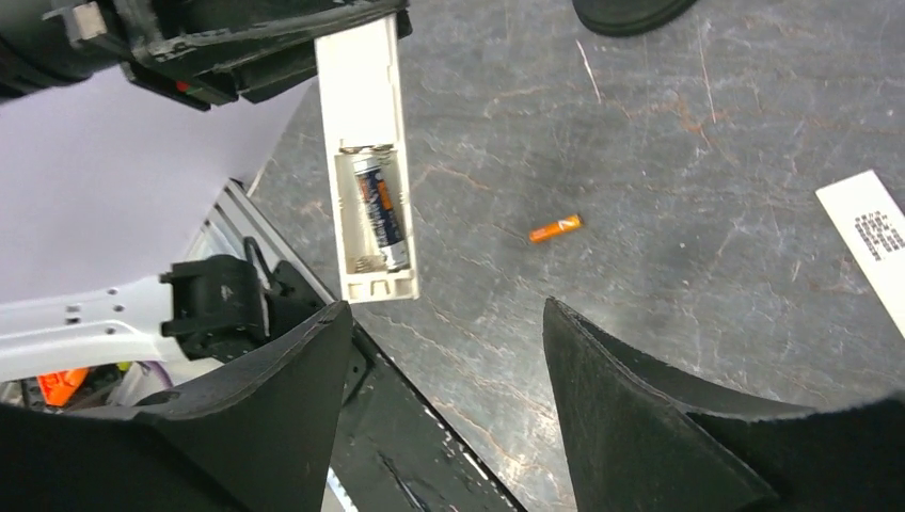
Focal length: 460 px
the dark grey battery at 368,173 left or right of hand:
left
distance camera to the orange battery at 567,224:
14.2 inches
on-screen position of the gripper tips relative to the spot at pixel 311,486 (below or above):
above
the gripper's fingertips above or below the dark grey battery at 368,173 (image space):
below
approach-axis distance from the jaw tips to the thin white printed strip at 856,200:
4.5 inches
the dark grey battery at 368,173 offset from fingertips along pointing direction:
2.0 inches
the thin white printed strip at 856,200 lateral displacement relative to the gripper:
9.4 inches right
